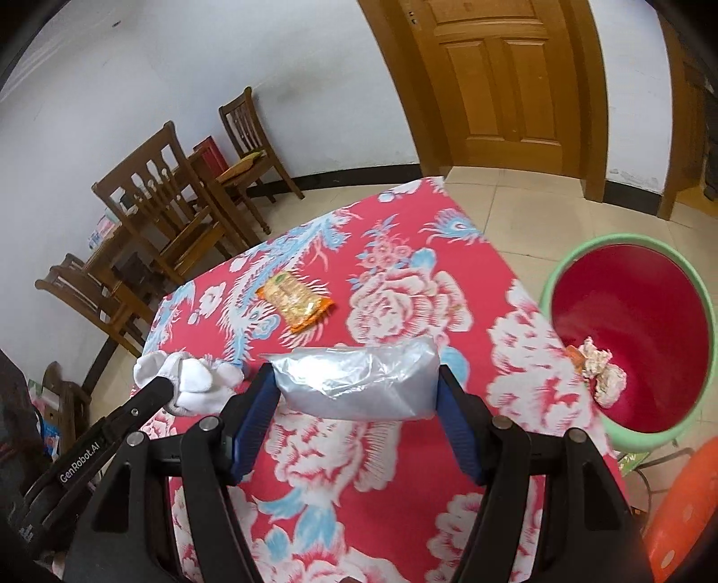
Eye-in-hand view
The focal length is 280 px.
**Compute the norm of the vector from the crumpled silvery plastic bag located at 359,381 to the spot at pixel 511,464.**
Approximately 0.065 meters

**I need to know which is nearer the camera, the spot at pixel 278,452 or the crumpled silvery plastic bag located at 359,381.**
The crumpled silvery plastic bag located at 359,381

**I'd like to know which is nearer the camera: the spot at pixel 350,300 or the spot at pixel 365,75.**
The spot at pixel 350,300

